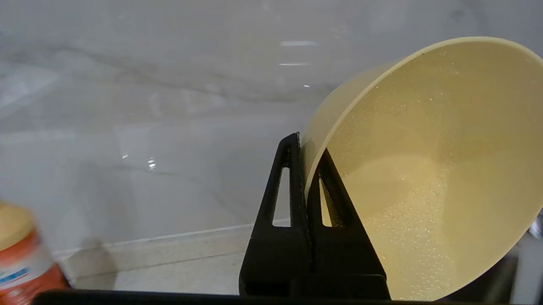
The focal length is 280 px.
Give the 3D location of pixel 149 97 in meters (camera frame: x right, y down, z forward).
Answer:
(-0.161, -0.078, 0.360)

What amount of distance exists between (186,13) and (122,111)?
0.495ft

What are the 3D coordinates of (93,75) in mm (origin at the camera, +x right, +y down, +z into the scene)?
(-222, -100, 339)

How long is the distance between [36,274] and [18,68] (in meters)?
0.237

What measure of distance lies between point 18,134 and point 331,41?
0.429 m

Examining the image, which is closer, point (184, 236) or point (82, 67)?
point (82, 67)

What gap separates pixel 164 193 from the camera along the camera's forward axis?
422 millimetres

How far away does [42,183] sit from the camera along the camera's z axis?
0.386m

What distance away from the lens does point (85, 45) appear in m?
0.324

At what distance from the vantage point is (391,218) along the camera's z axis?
18.4 centimetres

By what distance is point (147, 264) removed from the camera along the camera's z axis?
45.3 centimetres

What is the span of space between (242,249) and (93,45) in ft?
1.195

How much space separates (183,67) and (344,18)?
0.717ft

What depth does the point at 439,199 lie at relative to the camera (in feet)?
0.598

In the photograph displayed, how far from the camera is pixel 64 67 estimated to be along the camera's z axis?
1.084ft

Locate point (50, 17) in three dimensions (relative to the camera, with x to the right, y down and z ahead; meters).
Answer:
(-0.249, -0.157, 0.307)

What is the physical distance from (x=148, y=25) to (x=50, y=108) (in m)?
0.166

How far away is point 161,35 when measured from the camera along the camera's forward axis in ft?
1.090

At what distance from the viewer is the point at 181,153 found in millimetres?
401
